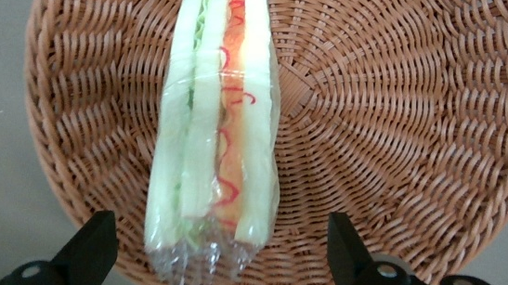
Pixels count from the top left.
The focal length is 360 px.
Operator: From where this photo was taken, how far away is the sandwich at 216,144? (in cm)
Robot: 14.8 centimeters.
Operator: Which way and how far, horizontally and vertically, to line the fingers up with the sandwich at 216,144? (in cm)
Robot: Left 0.2 centimeters, up 3.7 centimeters.
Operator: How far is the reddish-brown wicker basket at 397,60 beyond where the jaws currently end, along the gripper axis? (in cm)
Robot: 8.1 centimeters.
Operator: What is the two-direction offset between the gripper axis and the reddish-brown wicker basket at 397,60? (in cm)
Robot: Right 10.8 centimeters, up 6.7 centimeters.
